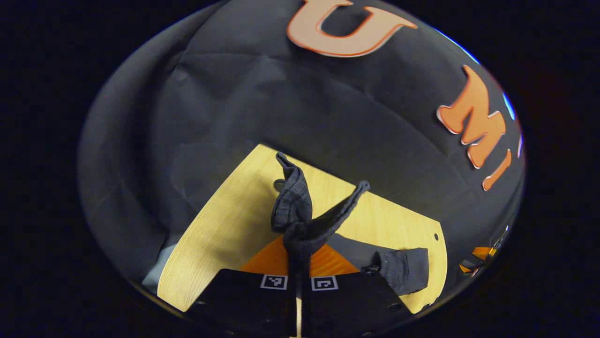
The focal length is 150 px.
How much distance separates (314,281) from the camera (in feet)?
0.203

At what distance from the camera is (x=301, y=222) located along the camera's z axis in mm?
130

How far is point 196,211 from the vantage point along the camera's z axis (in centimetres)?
62.5

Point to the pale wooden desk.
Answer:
[225,234]

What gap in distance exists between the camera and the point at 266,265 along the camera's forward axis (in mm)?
82

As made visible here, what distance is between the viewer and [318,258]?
93mm

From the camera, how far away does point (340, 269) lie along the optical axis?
7.7cm

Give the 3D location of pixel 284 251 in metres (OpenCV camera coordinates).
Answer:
(-0.012, 0.071, 0.103)

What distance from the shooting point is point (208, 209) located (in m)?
0.268

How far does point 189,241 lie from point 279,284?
258 millimetres

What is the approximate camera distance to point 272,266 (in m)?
0.081

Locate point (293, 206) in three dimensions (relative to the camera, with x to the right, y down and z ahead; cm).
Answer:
(-0.6, 3.5, 13.4)
